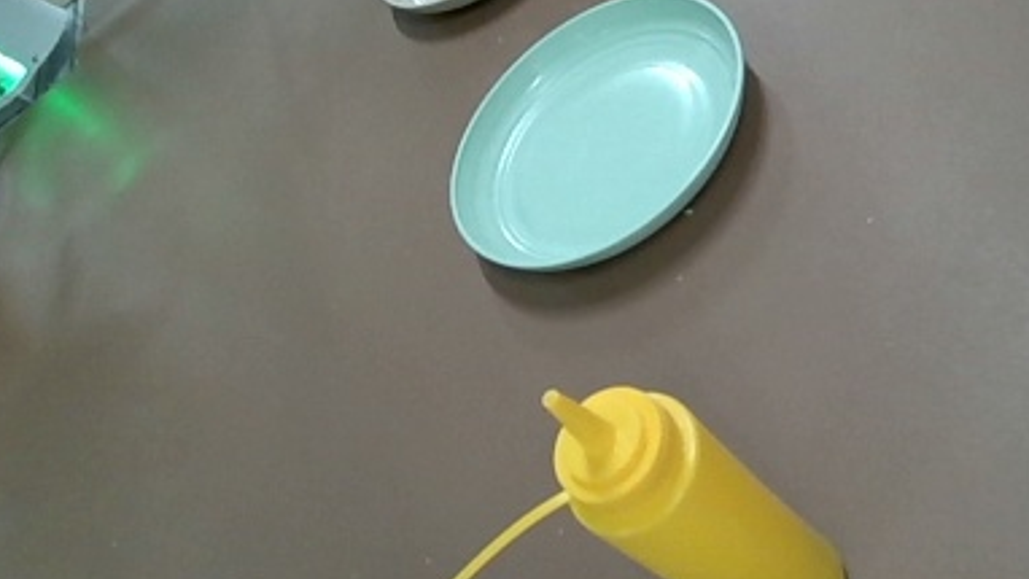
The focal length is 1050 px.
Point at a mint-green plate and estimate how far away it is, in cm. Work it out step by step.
Location: (607, 125)
Endpoints: (480, 253), (720, 13)
Size in pixels = sqrt((720 - 480)^2 + (253 - 13)^2) = 339 px
True size ≈ 19.6 cm
Depth = focal length * true size / size in pixels = 1050 * 19.6 / 339 = 60.7 cm
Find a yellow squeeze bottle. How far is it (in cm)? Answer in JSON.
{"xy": [647, 480], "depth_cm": 30.3}
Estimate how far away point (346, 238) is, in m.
0.713
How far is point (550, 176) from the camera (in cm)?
63.0
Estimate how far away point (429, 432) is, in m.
0.573
